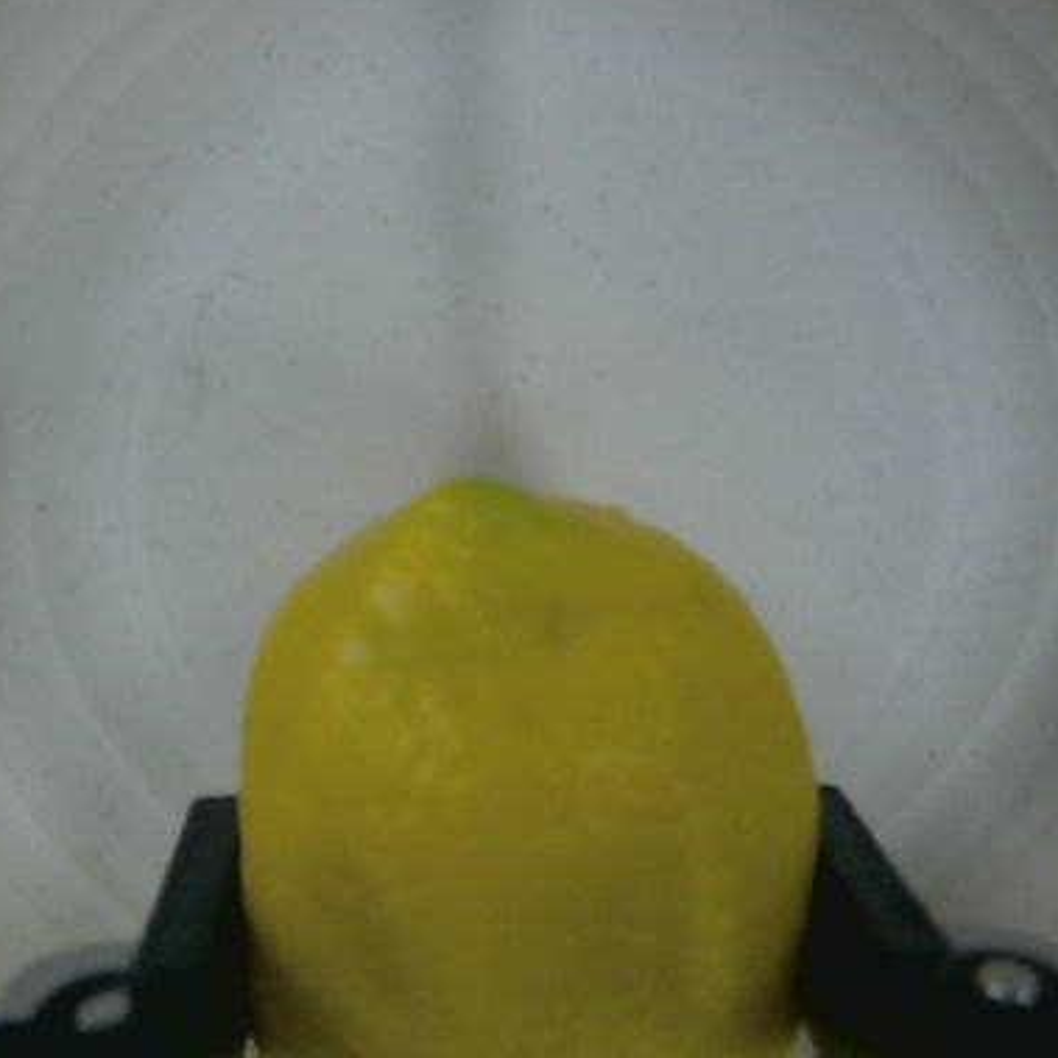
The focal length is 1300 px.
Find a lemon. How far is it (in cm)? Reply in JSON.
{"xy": [531, 819], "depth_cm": 12.1}
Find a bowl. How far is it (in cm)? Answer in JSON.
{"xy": [699, 124], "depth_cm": 16.8}
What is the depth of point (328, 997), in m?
0.119
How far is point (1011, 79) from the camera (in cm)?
16.1
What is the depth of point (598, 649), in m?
0.129
